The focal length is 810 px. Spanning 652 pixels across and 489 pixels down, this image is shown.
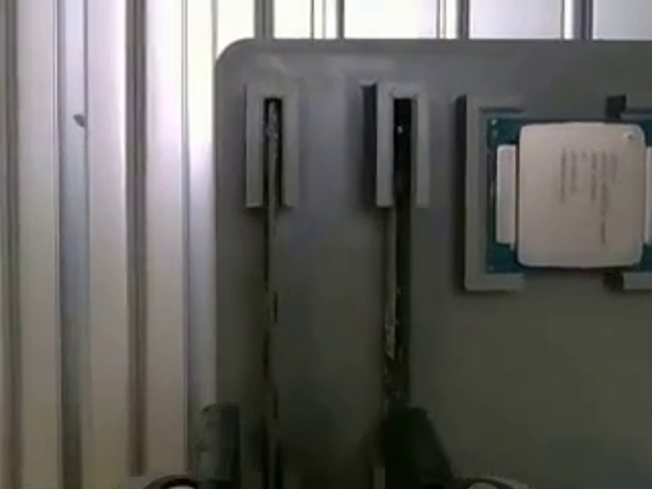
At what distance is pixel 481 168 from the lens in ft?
0.789

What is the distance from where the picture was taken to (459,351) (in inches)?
10.02

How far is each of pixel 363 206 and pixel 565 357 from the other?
7.8cm

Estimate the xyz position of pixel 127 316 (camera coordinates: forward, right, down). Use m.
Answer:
(0.251, -0.063, 0.023)

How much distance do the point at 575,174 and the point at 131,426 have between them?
0.513 ft

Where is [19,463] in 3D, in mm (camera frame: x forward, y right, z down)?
(252, -97, 70)

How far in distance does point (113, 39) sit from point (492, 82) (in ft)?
0.386

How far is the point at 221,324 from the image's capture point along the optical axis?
0.812 feet

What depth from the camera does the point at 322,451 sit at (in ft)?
0.827

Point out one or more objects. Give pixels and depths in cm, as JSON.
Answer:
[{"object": "ram", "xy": [272, 300], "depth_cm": 24.4}, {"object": "square silver processor", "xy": [579, 196], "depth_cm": 24.0}, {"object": "grey parts holder", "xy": [520, 379], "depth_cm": 25.8}]

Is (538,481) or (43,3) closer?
(43,3)

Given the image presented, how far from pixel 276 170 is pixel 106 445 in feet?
0.347

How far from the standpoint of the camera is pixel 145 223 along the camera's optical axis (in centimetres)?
24.9

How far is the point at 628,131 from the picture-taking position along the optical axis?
0.239m

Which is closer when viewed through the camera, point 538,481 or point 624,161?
point 624,161

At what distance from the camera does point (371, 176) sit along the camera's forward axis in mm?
244

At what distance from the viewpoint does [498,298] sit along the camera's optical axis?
0.254m
